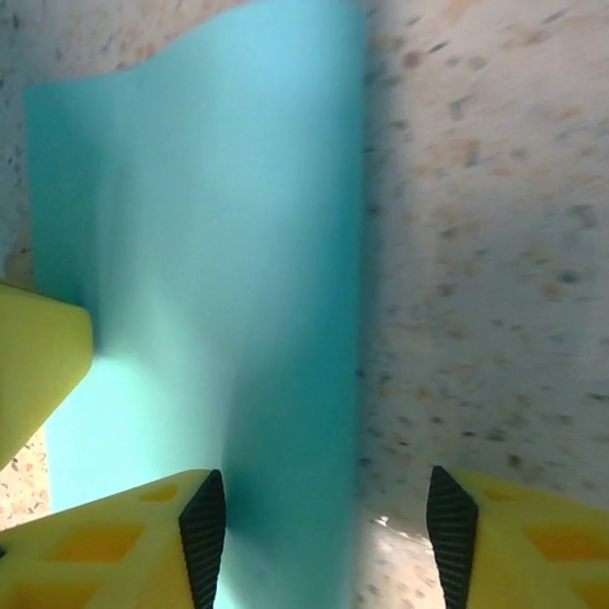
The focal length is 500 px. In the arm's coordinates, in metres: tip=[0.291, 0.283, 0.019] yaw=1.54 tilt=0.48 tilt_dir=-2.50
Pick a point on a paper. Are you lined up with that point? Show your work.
Paper: pixel (217, 292)
Going straight down, the gripper lands at: (344, 471)
Offset right in the image: about -0.027 m
Offset up in the image: about 0.037 m
Image right, in the arm's axes = (cos(yaw), sin(yaw)) = (cos(1.54), sin(1.54)) = (0.031, 1.000)
Image up, in the arm's axes = (-sin(yaw), cos(yaw)) = (-1.000, 0.031)
Move = offset right * image right + offset up * image up = -0.027 * (0.031, 1.000) + 0.037 * (-1.000, 0.031) = (-0.038, -0.026) m
Goal = tip + move = (0.291, 0.283) + (-0.038, -0.026) = (0.253, 0.257) m
Distance to move = sqrt((-0.038)^2 + (-0.026)^2) = 0.046 m
Lined up (within 0.02 m)? 0.046 >= 0.02, so no
